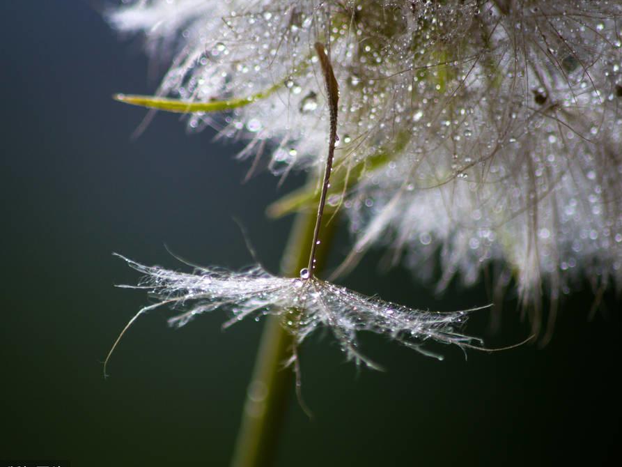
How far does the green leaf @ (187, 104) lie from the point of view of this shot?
About 3.7 cm from the camera.

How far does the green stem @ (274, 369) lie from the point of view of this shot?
About 4.6 cm from the camera.

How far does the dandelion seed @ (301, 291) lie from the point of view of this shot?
About 3.5 cm from the camera.

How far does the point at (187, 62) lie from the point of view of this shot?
About 4.1 cm from the camera.

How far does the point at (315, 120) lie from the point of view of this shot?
About 4.0 cm from the camera.

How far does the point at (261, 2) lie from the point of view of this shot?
About 3.8 cm from the camera.

